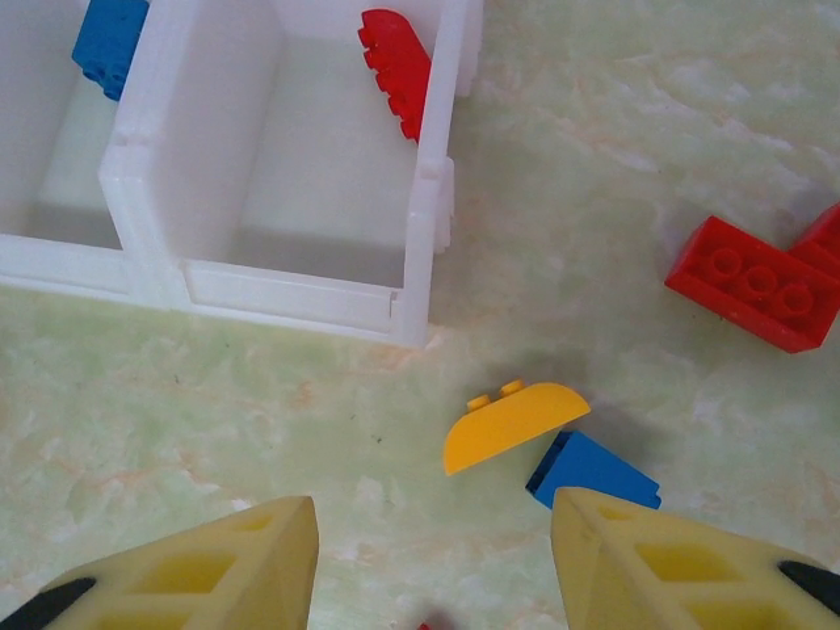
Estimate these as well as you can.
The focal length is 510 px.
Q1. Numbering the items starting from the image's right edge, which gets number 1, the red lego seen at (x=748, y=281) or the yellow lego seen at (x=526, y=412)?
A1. The red lego.

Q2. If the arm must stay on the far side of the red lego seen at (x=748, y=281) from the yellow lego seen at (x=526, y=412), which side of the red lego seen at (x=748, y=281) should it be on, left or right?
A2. Right.

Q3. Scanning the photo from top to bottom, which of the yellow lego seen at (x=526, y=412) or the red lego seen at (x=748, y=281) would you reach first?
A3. The red lego.

